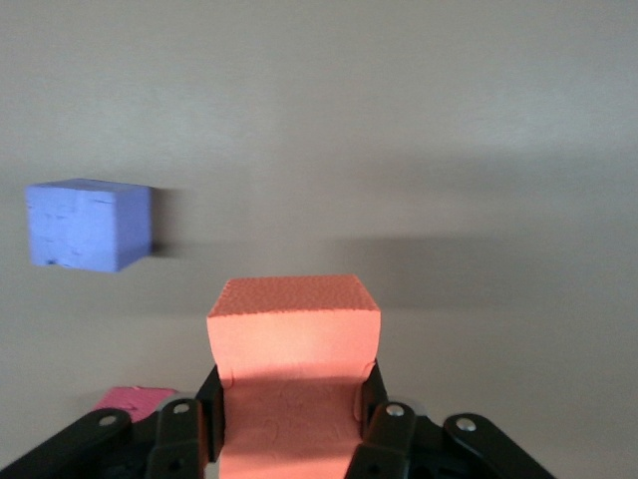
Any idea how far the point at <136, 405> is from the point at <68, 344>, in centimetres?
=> ~8.8 cm
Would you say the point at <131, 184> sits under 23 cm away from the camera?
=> no
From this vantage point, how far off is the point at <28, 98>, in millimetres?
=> ~306 mm
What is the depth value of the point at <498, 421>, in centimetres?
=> ~37.3 cm
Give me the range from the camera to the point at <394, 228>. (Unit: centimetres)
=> ~32.9 cm
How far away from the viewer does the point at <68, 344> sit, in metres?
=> ~0.358 m
